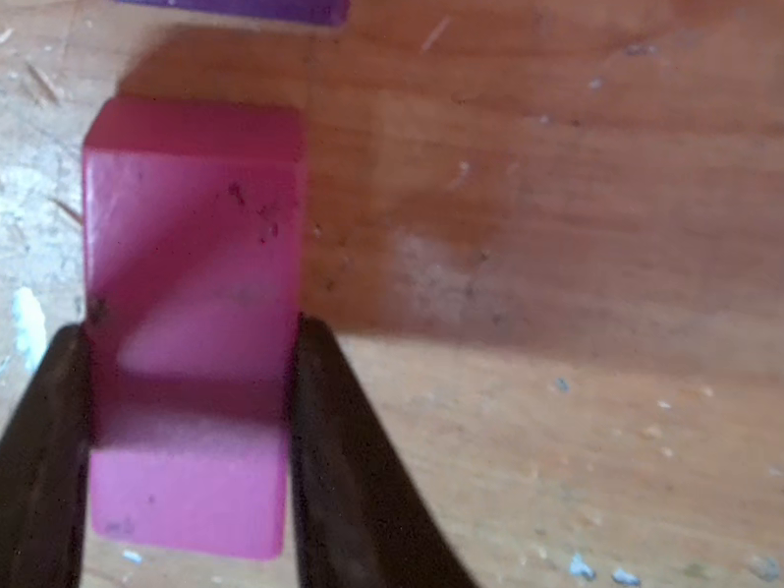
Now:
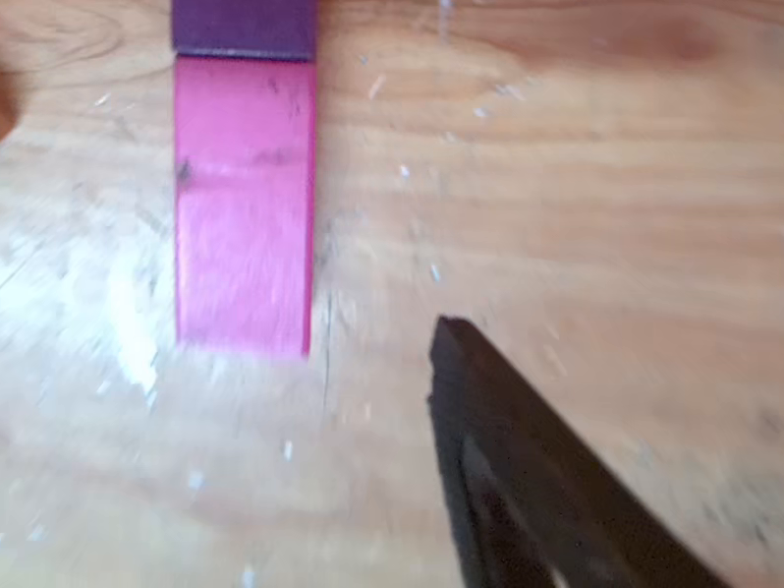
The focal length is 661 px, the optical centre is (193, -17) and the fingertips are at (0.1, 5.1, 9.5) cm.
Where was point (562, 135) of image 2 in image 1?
[724, 124]
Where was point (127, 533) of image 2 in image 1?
out of view
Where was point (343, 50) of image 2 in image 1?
out of view
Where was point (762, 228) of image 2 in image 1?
out of view
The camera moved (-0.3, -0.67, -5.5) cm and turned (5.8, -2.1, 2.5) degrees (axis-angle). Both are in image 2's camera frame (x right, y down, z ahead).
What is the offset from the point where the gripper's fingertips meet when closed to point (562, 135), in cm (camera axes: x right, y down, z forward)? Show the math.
Match in image 1: (724, 124)
Lens distortion: small
Without the rotation = (724, 124) rotated by (-5.8, 2.1, -2.5) degrees = (787, 176)
Disparity in x = 787 - 562 = 225 px
Pixels from centre = 787 - 193 = 594 px
Depth = (focal length * move right - pixels from centre * move ahead) / disparity = (661 * (-0.3) - 594 * (-5.5)) / 225 = (-198.3 - (-3267)) / 225 = 3068.7 / 225 = 13.6 cm
Right of the camera: about 7.6 cm
Down from the camera: about 2.9 cm
From the fingertips = (right, down, depth) - fingertips = (7.6, 2.9, 13.6) - (0.1, 5.1, 9.5) = (7.5, -2.2, 4.1) cm
Between the fingers? no
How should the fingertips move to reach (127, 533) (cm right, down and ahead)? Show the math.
Match in image 1: out of view, so can't triangulate
Depth by eye: about 17.2 cm
Right of the camera: about -1.7 cm
Down from the camera: about 13.4 cm
From the fingertips = (right, down, depth) - fingertips = (-1.7, 13.4, 17.2) - (0.1, 5.1, 9.5) = (-1.8, 8.3, 7.7) cm
Between the fingers? no
